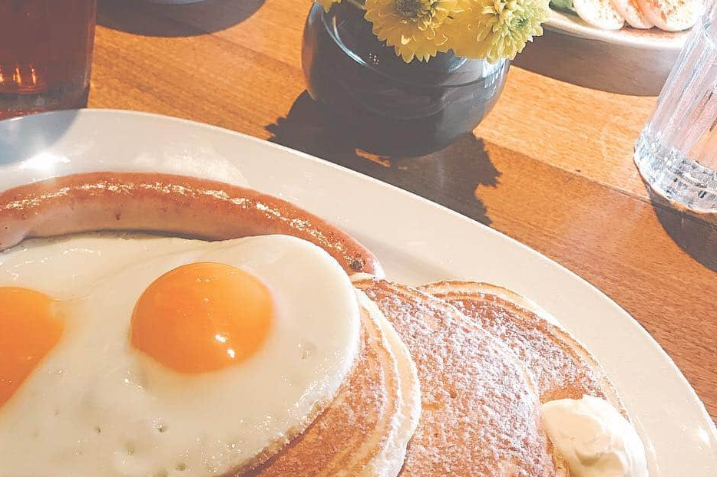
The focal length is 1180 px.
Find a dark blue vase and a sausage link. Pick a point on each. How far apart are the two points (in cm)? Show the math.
Dark blue vase: pixel (392, 87), depth: about 47.0 cm
Sausage link: pixel (151, 215), depth: about 44.4 cm
Gap in the image plane: about 10.6 cm
Depth gap = 47.0 - 44.4 = 2.6 cm
Distance = sqrt(gap in the image plane^2 + depth gap^2) = sqrt(10.6^2 + 2.6^2) = 10.9 cm
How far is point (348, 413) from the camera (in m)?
0.369
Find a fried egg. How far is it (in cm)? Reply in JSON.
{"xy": [137, 360], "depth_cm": 38.4}
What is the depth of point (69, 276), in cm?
43.4
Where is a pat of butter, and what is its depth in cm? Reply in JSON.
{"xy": [599, 463], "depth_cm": 37.3}
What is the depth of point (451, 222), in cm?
46.4
